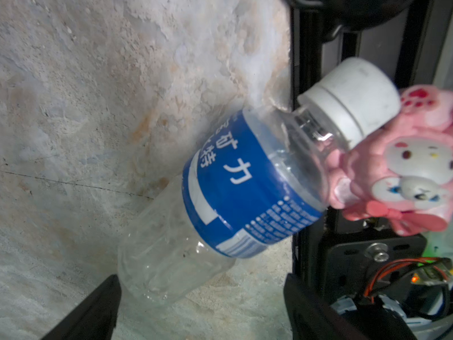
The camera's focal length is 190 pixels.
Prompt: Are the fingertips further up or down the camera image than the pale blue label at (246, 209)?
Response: Down.

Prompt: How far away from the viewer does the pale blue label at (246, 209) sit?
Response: 8.2 cm.

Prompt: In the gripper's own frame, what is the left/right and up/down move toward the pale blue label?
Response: Right: 1.9 cm and up: 3.8 cm.

